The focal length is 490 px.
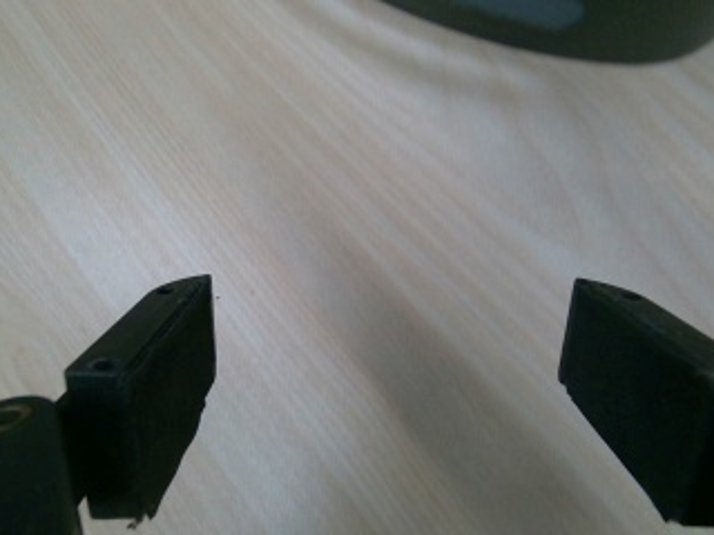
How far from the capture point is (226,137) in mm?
166

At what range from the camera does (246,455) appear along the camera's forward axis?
0.506 feet

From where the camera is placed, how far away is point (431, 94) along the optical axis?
0.528 ft

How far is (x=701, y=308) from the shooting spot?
146mm

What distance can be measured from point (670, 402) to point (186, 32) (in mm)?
180

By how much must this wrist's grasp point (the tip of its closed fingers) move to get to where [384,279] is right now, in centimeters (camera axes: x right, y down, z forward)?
(0.4, -0.3, 4.3)

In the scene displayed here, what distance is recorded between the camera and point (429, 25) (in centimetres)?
16.3

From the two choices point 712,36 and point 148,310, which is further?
point 712,36

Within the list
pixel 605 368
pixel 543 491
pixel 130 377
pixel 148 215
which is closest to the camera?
pixel 130 377

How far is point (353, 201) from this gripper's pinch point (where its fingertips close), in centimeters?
5.5

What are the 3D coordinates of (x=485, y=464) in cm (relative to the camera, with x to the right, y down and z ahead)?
(3.9, 6.0, 14.8)

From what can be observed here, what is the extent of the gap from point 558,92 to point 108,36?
0.525 feet

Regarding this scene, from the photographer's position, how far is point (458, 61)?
16.1 centimetres

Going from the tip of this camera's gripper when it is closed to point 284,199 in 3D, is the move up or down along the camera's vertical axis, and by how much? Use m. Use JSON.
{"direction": "up", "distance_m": 0.029}

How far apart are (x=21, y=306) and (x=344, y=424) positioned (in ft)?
0.397

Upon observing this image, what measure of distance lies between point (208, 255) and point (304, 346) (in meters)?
0.045

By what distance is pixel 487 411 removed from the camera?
0.149m

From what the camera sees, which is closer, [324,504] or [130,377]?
[130,377]

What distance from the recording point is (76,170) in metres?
0.170

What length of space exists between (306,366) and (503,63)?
0.118 m

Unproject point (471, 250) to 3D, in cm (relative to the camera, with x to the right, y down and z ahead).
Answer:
(3.6, -0.5, 15.4)

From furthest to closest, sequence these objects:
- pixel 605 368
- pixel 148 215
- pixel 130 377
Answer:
pixel 148 215, pixel 605 368, pixel 130 377

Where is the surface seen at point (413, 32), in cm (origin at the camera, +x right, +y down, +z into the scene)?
(1.9, -7.9, 16.4)

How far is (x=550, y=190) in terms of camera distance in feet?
0.505

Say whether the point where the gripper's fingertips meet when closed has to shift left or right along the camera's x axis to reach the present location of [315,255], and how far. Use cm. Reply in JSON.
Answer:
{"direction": "left", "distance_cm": 1.9}

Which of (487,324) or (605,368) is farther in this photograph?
(487,324)

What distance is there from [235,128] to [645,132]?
5.21 inches
